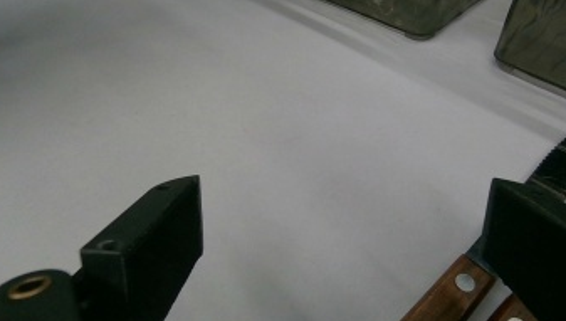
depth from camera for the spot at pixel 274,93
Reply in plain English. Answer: Around 20.1 cm.
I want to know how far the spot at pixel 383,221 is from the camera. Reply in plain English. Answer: About 14.0 cm.
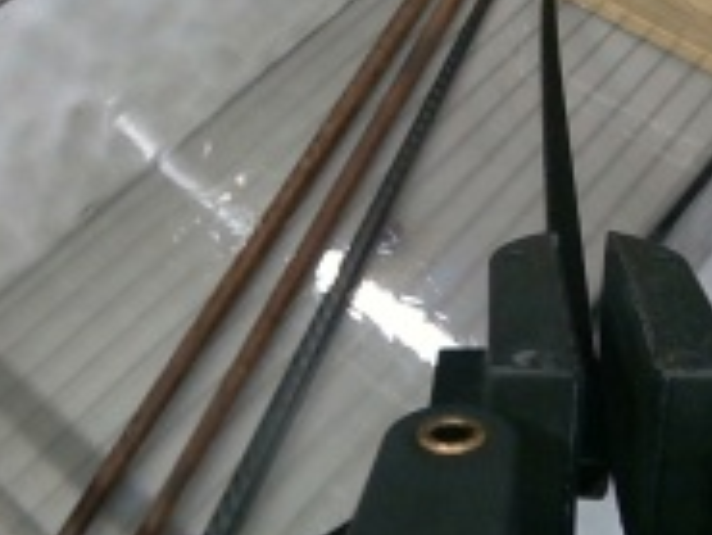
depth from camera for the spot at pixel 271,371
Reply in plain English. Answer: Around 22.6 cm.
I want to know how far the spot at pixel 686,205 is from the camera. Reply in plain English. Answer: About 14.7 cm.
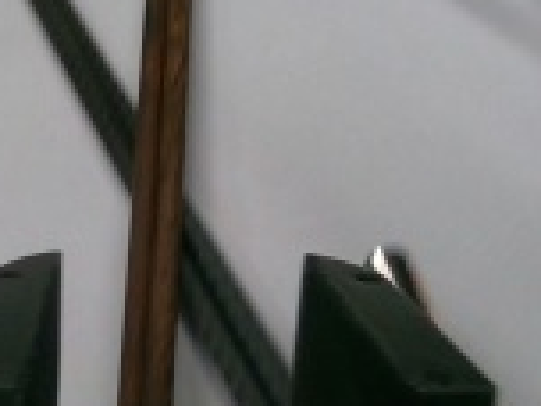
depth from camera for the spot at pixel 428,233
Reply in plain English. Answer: Around 17.8 cm.
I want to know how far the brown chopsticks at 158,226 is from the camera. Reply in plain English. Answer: About 17.4 cm.
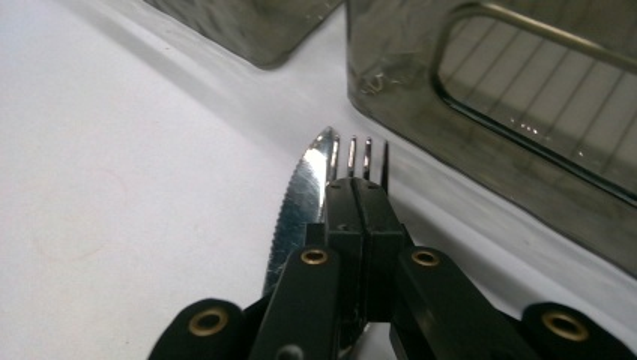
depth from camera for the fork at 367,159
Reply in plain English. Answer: Around 12.0 cm.
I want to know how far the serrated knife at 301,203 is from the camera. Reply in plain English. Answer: About 9.0 cm.
